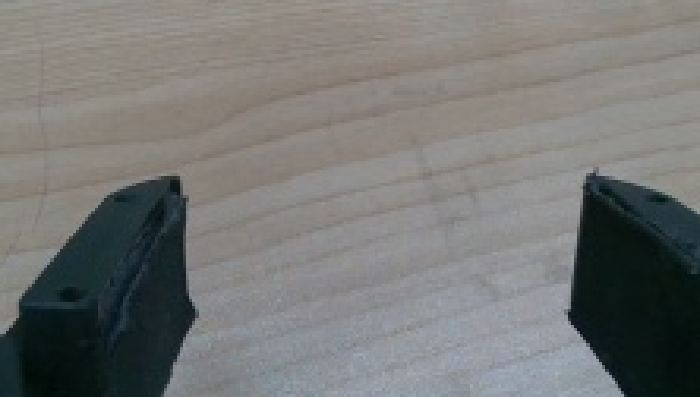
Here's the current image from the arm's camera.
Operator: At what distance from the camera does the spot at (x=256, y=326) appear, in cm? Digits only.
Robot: 13.9
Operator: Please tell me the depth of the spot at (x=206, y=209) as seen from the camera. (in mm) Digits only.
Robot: 152
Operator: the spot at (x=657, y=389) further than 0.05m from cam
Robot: yes
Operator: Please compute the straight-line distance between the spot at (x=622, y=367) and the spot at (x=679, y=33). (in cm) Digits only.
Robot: 13.0
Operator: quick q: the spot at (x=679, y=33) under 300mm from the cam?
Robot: yes
